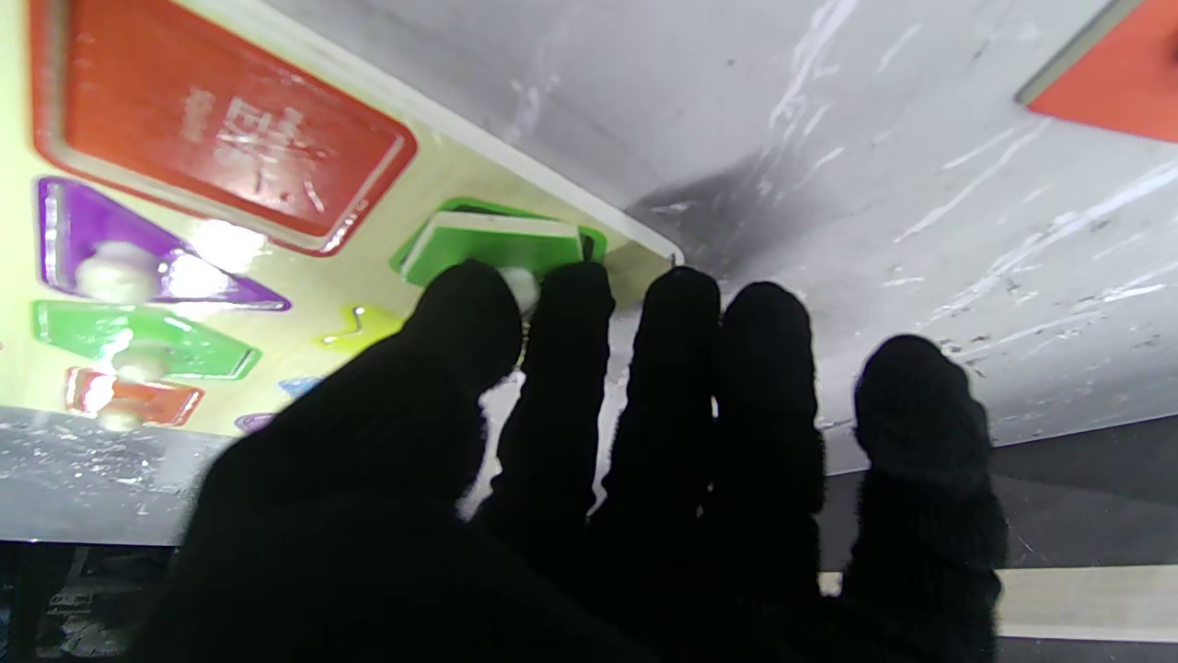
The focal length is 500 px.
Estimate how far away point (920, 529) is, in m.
0.09
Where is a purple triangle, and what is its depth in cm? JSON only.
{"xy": [87, 219], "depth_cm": 10.0}
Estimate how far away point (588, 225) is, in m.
0.11
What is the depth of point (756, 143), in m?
0.10
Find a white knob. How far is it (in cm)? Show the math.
Location: (116, 274)
Edge pixels: (75, 273), (159, 273)
Size in the image = 159 - 75 = 84 px
Real size: about 1.9 cm
Distance = focal length * real size / size in the image = 500 * 1.9 / 84 = 11.3 cm
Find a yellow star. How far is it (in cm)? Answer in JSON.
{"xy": [378, 316], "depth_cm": 13.8}
